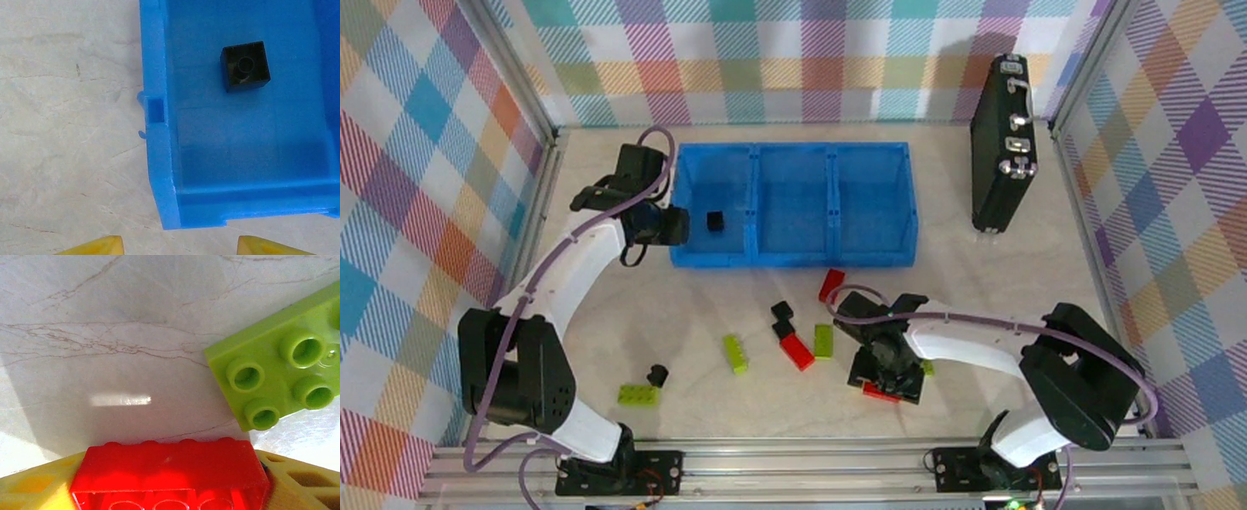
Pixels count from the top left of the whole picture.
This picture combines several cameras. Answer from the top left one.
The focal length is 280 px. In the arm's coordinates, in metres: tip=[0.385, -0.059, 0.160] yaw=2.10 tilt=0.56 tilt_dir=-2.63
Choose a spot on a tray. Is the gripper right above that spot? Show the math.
Tray: pixel (157, 153)
Going straight down, the gripper lands at: (178, 219)
Gap right in the image: about -0.010 m
Gap up in the image: about 0.036 m
Image right, in the arm's axes = (cos(yaw), sin(yaw)) = (cos(2.10), sin(2.10)) = (-0.505, 0.863)
Image up, in the arm's axes = (-sin(yaw), cos(yaw)) = (-0.863, -0.505)
Move = gap right * image right + gap up * image up = -0.010 * (-0.505, 0.863) + 0.036 * (-0.863, -0.505) = (-0.026, -0.027) m
Target = tip + move = (0.385, -0.059) + (-0.026, -0.027) = (0.359, -0.086) m
Distance to move = sqrt((-0.026)^2 + (-0.027)^2) = 0.037 m
Lined up (within 0.02 m)? 0.037 >= 0.02, so no
